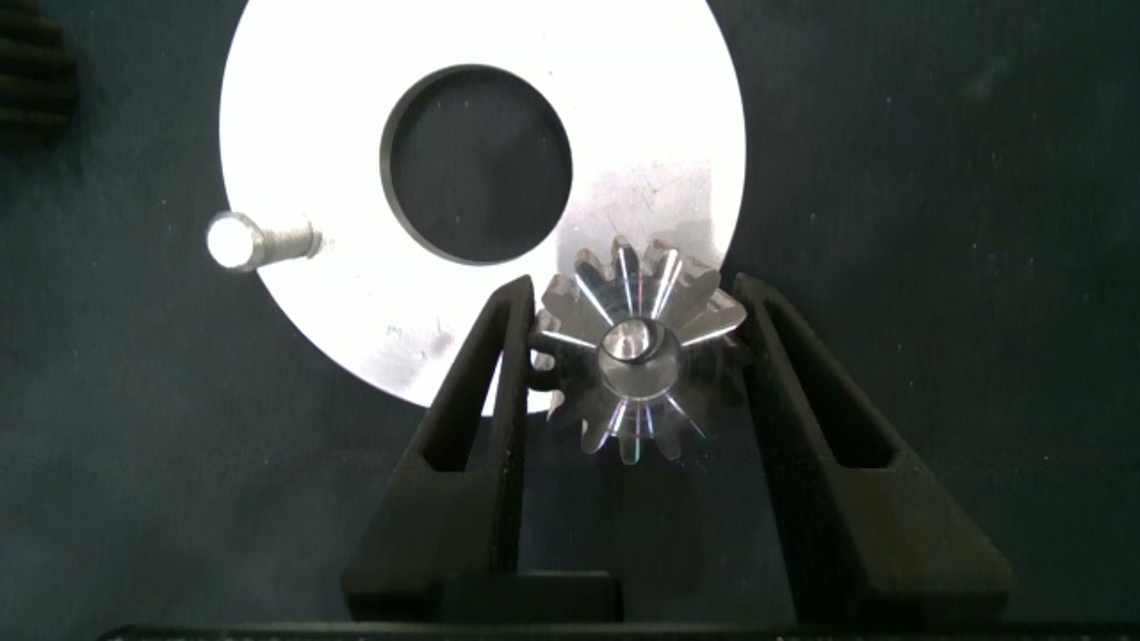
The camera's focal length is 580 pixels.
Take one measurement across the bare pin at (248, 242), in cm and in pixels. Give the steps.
Real size ≈ 2.9 cm
Edges: (205, 237), (316, 252)
Size in pixels = sqrt((316 - 205)^2 + (252 - 237)^2) = 112 px
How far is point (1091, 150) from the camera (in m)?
0.141
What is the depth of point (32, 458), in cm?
18.8
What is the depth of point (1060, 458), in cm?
16.1
